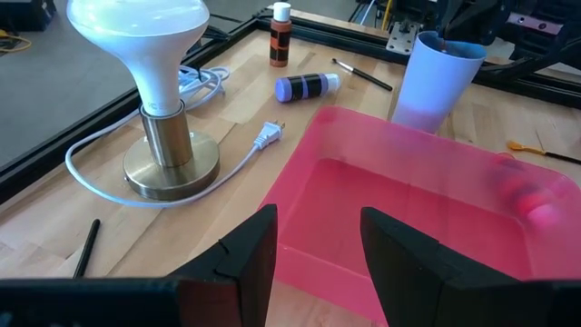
Give the along-axis distance from the fingertip plane to the pink tray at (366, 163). Answer in a sentence.
Answer: The approach-axis offset between the TCP and the pink tray is 232 mm.
Work out how much the end effector should move sideways and vertically to point at the white ball-topped lamp. Answer in a sentence.
Answer: The sideways and vertical offset from the gripper's axis to the white ball-topped lamp is 105 mm left and 73 mm up.
Looking at the image, how far left or right of the fingertips is the pink tray? Answer in a sentence.
Answer: Compared with the fingertips, the pink tray sits off to the side by 75 mm right.
